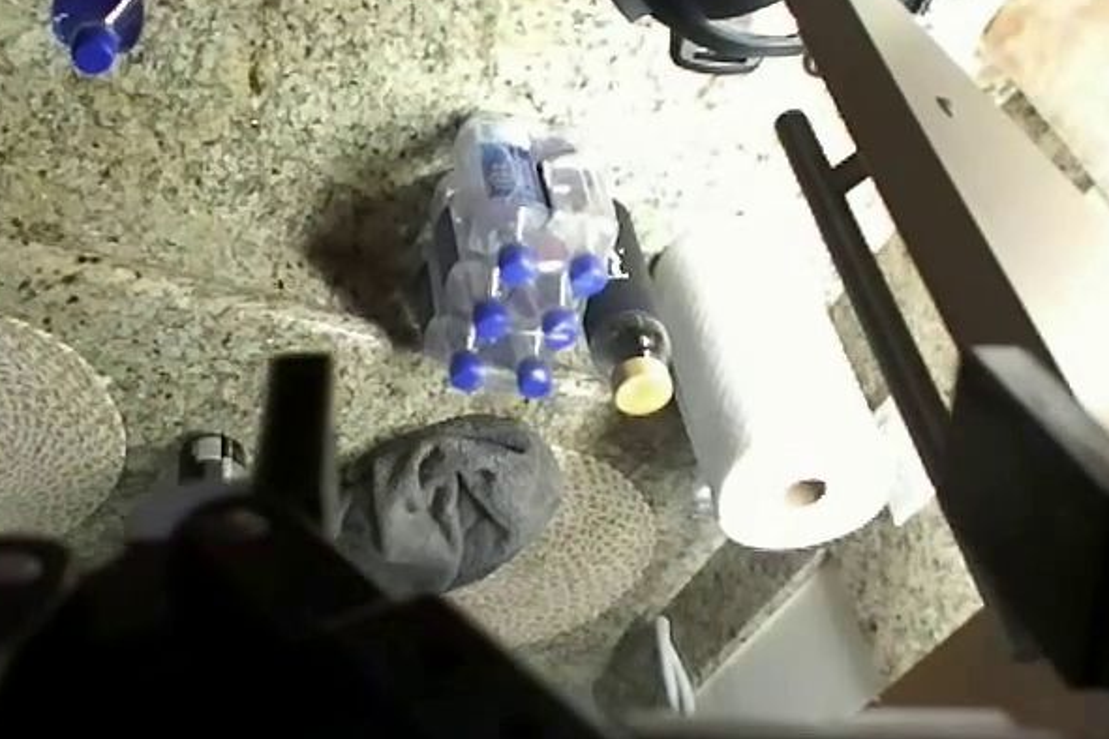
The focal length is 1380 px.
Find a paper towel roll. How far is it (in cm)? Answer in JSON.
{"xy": [790, 447], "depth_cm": 116.5}
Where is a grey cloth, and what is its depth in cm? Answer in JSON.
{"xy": [447, 503], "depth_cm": 133.4}
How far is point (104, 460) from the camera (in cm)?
134.0
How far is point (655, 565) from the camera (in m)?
1.53
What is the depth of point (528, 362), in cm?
121.1
